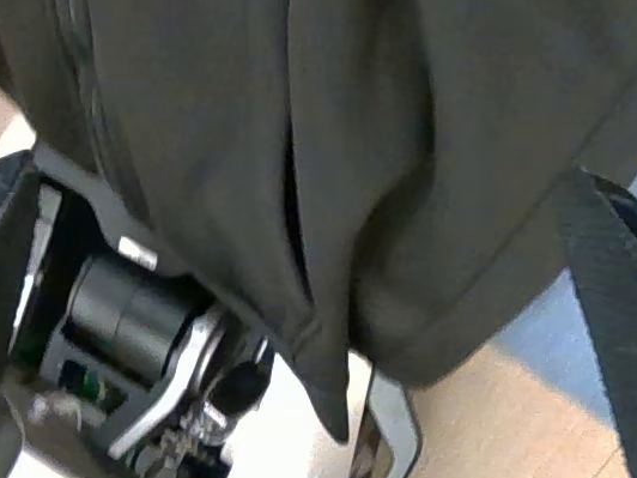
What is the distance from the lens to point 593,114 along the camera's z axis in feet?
0.742

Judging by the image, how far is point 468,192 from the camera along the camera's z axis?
242mm

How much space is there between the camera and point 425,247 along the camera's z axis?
0.839 feet

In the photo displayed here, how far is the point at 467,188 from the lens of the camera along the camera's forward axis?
242mm

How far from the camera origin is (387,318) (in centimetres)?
27.0

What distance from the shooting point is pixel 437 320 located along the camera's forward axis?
0.870ft
